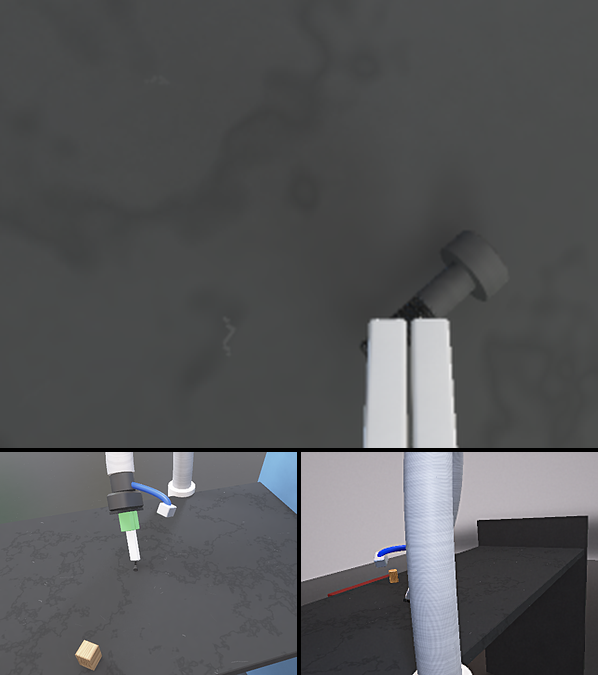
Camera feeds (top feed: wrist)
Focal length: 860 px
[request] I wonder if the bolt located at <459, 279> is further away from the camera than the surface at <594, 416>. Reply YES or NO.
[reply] NO
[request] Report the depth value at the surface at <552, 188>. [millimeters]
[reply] ~154 mm
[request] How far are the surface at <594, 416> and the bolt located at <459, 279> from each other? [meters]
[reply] ~0.05 m
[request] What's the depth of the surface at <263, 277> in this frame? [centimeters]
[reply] ~14 cm
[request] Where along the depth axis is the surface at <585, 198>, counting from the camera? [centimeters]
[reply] ~16 cm
